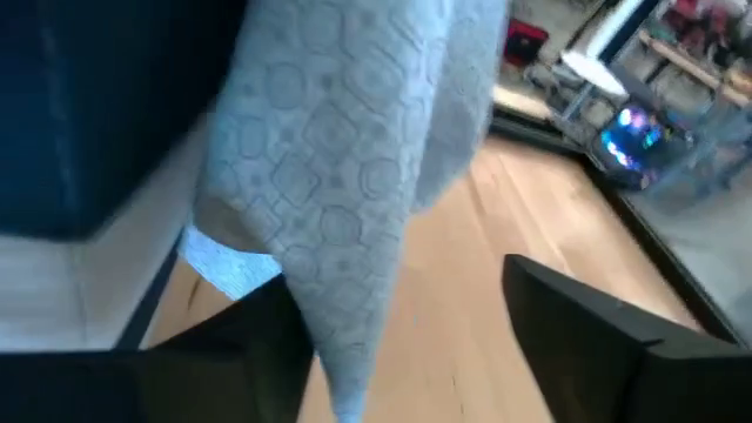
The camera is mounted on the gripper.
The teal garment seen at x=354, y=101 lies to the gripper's left.
